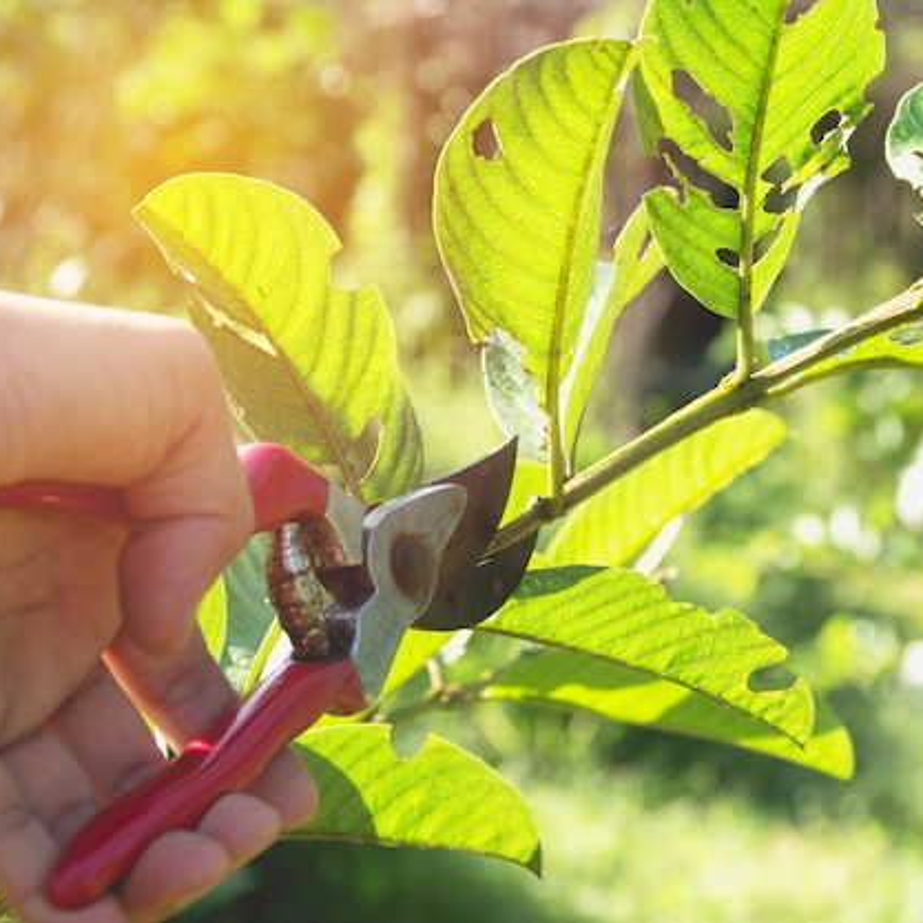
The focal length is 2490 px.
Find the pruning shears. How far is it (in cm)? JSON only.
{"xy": [317, 614], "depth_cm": 73.3}
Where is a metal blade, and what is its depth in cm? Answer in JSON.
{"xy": [470, 547], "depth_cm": 75.7}
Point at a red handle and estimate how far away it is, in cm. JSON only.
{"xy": [200, 778], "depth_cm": 68.5}
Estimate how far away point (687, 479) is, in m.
0.95
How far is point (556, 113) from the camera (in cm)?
69.1
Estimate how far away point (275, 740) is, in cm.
69.9
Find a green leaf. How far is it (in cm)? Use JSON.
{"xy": [532, 204], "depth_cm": 71.4}
